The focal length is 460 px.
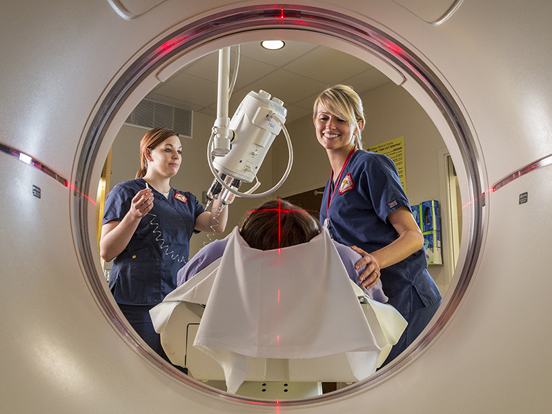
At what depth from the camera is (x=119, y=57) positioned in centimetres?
69

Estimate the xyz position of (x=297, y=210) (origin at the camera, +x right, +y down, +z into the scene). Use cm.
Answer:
(5, 1, 115)

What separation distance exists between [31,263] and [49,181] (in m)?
0.13

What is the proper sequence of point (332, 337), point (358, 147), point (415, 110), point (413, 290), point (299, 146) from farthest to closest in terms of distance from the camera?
1. point (299, 146)
2. point (415, 110)
3. point (358, 147)
4. point (413, 290)
5. point (332, 337)

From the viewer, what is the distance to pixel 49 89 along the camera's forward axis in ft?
1.93

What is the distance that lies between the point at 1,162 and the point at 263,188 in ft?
11.8

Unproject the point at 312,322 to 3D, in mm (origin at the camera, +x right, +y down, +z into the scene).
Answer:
(81, 254, 1012)

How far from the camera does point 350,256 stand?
117cm

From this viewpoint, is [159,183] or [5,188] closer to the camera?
[5,188]

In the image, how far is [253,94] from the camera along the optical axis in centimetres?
120

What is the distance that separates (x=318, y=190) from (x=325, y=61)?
3.44 ft

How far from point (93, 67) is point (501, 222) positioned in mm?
634

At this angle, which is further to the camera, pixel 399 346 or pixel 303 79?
pixel 303 79

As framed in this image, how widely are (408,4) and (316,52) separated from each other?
7.91ft

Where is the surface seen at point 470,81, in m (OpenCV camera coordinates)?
(0.29, -0.19, 0.68)

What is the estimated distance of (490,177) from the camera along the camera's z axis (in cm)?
74

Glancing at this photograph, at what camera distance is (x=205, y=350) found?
39.7 inches

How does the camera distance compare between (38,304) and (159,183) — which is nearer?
(38,304)

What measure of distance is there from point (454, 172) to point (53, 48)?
2692 millimetres

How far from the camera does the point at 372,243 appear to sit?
51.6 inches

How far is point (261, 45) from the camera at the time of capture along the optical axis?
2889 millimetres

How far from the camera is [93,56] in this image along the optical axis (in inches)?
25.2

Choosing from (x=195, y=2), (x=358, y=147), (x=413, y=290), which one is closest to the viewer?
(x=195, y=2)
